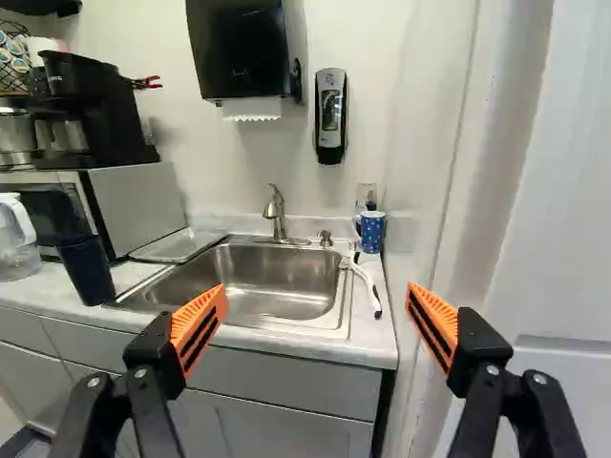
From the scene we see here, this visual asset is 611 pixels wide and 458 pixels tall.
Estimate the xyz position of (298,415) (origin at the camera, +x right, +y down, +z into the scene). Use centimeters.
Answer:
(-4.1, 40.8, 53.4)

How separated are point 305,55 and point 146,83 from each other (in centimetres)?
61.1

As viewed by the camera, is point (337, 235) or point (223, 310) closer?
point (223, 310)

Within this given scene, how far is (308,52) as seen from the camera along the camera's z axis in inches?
30.96

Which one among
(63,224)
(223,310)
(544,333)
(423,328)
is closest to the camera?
(423,328)

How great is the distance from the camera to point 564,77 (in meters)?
0.125

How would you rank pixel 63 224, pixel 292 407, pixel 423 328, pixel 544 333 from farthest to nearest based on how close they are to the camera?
pixel 63 224 → pixel 292 407 → pixel 544 333 → pixel 423 328

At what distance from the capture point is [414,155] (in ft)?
1.334

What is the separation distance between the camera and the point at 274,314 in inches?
34.10

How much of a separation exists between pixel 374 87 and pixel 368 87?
23 millimetres

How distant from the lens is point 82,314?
567 millimetres

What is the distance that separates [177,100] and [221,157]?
11.14 inches

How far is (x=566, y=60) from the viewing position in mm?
123

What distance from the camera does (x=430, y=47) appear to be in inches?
13.53

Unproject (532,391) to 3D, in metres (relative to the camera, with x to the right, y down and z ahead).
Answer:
(0.093, 0.064, 0.095)

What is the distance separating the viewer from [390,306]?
0.549 metres

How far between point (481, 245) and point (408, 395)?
27.8 cm

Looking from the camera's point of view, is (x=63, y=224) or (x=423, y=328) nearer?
(x=423, y=328)

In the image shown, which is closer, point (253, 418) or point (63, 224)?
point (253, 418)

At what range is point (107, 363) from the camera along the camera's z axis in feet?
1.950

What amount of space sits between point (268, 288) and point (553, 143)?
93.5 cm

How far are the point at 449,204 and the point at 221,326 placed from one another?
496 millimetres

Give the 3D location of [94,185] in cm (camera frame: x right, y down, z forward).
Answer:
(-67.8, -17.1, 69.0)
